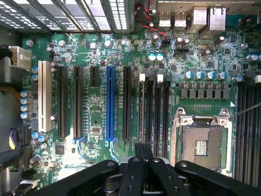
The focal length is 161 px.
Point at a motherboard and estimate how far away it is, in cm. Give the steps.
Pixel: (96, 102)
Endpoints: (22, 108), (237, 95)
Apparent span = √((237 - 22)² + (108 - 95)²) = 215 px
Real span ≈ 26.9 cm
Distance from the camera = focal length · real span / apparent span = 161 · 26.9 / 215 = 20.1 cm
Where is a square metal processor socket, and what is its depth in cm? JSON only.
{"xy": [200, 143], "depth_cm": 20.2}
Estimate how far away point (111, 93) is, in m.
0.199
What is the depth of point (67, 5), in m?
0.143
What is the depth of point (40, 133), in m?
0.204
